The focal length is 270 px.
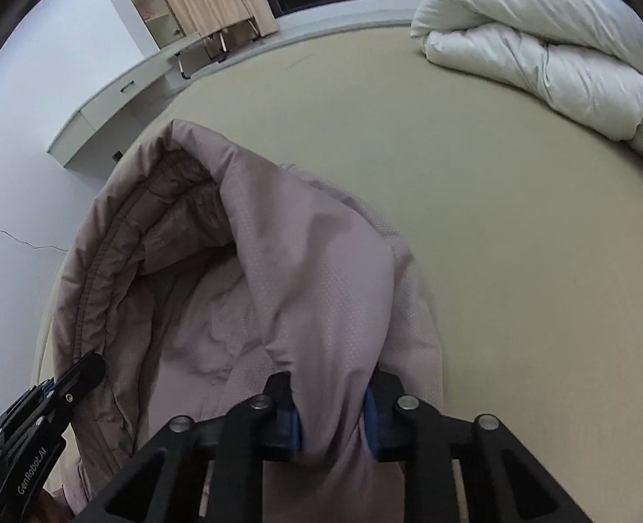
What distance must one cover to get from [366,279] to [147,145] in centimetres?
14.5

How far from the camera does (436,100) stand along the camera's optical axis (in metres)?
0.291

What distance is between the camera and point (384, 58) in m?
0.435

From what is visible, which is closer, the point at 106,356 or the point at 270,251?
the point at 270,251

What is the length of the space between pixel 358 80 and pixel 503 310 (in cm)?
41.9

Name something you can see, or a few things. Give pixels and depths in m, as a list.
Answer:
- jacket [287, 285]: 0.101 m

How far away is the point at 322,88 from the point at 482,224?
1.190ft

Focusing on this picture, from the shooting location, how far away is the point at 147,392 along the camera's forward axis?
162 mm

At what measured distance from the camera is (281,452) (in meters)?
0.061

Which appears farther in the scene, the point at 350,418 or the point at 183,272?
the point at 183,272

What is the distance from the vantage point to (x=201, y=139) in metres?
0.121

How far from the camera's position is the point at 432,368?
10.7 centimetres

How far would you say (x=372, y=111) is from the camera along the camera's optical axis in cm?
30.0

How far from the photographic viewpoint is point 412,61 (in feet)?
1.315

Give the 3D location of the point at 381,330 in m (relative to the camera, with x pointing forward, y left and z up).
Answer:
(0.098, -0.023, -0.026)

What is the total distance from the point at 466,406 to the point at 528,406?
0.133ft

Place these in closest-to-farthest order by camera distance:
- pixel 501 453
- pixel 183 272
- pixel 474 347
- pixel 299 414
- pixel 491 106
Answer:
pixel 501 453 < pixel 299 414 < pixel 474 347 < pixel 183 272 < pixel 491 106

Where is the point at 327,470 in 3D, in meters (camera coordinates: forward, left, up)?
(0.080, -0.002, -0.079)
